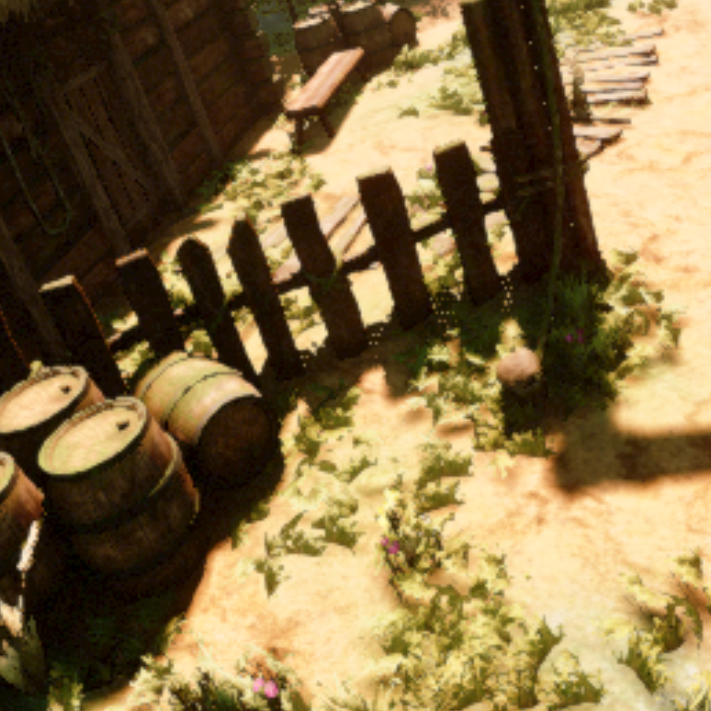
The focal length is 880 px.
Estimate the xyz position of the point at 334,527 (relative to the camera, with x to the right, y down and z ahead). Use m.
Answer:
(-0.10, 0.98, 5.77)

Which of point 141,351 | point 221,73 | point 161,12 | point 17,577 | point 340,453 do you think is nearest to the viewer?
point 17,577

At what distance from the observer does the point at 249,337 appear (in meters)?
8.05

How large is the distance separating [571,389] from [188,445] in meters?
2.50

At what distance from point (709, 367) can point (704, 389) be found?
222 millimetres

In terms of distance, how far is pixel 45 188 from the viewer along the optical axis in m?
8.76

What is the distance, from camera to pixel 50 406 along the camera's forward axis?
5.98m

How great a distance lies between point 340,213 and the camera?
31.0 feet

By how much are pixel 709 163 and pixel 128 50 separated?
664cm

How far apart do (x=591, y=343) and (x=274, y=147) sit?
6696mm

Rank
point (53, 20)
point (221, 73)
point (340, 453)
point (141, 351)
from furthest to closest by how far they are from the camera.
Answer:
1. point (221, 73)
2. point (53, 20)
3. point (141, 351)
4. point (340, 453)

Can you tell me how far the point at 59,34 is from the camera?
29.5ft

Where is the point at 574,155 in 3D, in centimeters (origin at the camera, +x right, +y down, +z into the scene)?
(171, -155, 660)

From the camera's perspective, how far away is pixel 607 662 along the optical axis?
4.52 metres

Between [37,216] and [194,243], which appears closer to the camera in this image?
[194,243]

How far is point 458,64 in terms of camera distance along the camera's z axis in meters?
12.1

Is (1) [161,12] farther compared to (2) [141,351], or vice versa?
(1) [161,12]

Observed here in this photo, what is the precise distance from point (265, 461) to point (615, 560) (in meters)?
2.44

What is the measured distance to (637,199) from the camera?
787cm

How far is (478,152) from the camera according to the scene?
387 inches

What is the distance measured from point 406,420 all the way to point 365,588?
135 centimetres

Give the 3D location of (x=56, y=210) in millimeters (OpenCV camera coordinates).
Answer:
(-2948, -1480, 8908)

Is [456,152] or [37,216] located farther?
[37,216]
